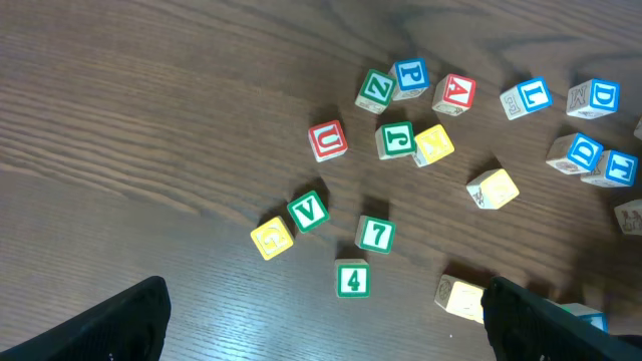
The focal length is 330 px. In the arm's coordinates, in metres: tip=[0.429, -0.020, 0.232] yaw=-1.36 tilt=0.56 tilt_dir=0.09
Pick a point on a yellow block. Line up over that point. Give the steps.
Yellow block: at (271, 236)
Spot straight below the gripper: (304, 236)
Offset right in the picture ≈ -0.031 m
Offset up in the picture ≈ 0.003 m
Picture right, in the arm's axes = (cos(yaw), sin(yaw)) = (cos(-1.36), sin(-1.36)) = (0.209, -0.978)
Picture up, in the arm's axes = (-sin(yaw), cos(yaw)) = (0.978, 0.209)
Move = offset right * picture right + offset up * picture up = -0.031 * (0.209, -0.978) + 0.003 * (0.978, 0.209) = (-0.004, 0.031) m
Target = tip + move = (0.429, -0.020) + (-0.004, 0.031) = (0.425, 0.011) m
Length of the move = sqrt((-0.004)^2 + 0.031^2) = 0.031 m
Already lined up (within 0.02 m)? 0.031 >= 0.02, so no
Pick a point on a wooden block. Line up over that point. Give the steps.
Wooden block: at (527, 98)
Spot straight below the gripper: (304, 236)
Offset right in the picture ≈ 0.220 m
Offset up in the picture ≈ 0.138 m
Picture right, in the arm's axes = (cos(yaw), sin(yaw)) = (cos(-1.36), sin(-1.36)) = (0.209, -0.978)
Picture up, in the arm's axes = (-sin(yaw), cos(yaw)) = (0.978, 0.209)
Move = offset right * picture right + offset up * picture up = 0.220 * (0.209, -0.978) + 0.138 * (0.978, 0.209) = (0.181, -0.186) m
Target = tip + move = (0.429, -0.020) + (0.181, -0.186) = (0.610, -0.206) m
Length of the move = sqrt(0.181^2 + (-0.186)^2) = 0.260 m
Already lined up (within 0.02 m)? 0.260 >= 0.02, so no
